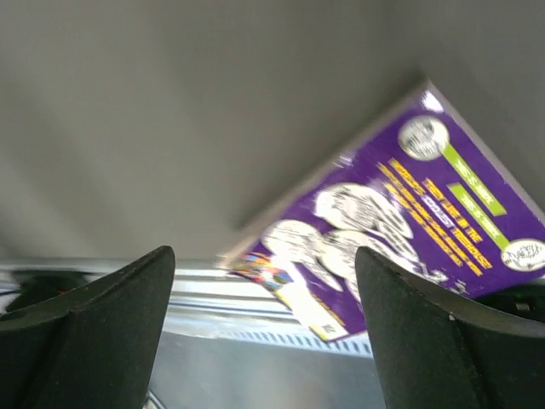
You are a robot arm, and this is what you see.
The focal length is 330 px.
- closer to camera: point <266, 166> or point <62, 203>?
- Point <266, 166>
- Tell me the distance from the camera to point <261, 104>.
- 0.22 metres
- Find the distance between point <61, 136> and the camera.
- 0.31 metres
- How far does point <14, 253> lie from the point of view of this shot?
- 0.53 metres
- Find the distance between point <539, 251> and the camera.
- 0.19 metres
- How much distance lies between point <261, 104> and point <61, 136>, point to point?
- 0.21 metres
